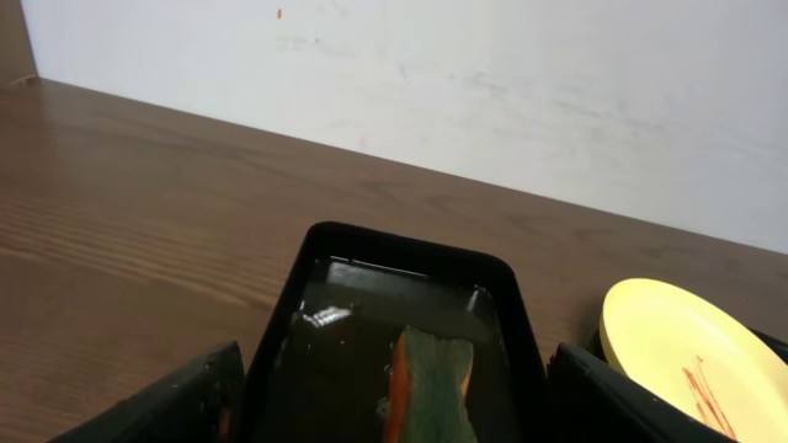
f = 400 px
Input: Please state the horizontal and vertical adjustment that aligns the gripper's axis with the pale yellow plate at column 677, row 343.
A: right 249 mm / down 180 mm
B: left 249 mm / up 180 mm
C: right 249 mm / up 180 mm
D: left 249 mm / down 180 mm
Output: A
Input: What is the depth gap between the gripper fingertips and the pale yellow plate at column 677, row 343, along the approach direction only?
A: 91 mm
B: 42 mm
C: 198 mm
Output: C
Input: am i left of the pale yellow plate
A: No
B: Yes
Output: B
